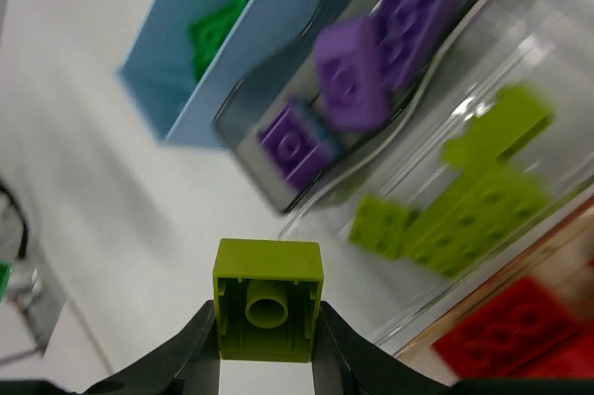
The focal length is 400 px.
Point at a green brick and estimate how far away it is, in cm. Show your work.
Position in the image: (499, 133)
Endpoints: (479, 116), (515, 153)
Size in pixels = √((515 − 479)² + (153 − 116)²) = 52 px
Physical size ≈ 2.5 cm
Depth = focal length × physical size / size in pixels = 400 × 2.5 / 52 = 19.2 cm
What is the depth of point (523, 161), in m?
0.21
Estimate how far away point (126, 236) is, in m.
0.42
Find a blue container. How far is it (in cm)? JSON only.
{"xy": [158, 53], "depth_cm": 28.8}
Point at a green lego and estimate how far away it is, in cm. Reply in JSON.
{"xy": [268, 281], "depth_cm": 12.2}
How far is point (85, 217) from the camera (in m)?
0.47
